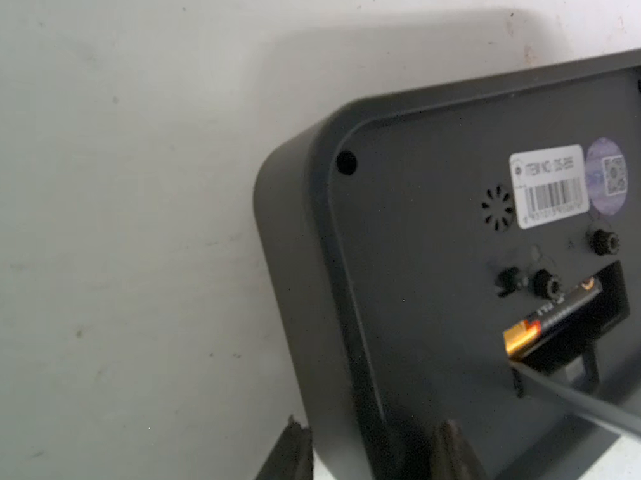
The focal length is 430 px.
[request] Determine whether the white barcode sticker at (548, 171) is positioned to the right of the gripper in the frame. Yes or no?
[reply] Yes.
[request] What advance is still needed to bring the fingertips level with the white barcode sticker at (548, 171)?
[reply] Approx. 55 millimeters.
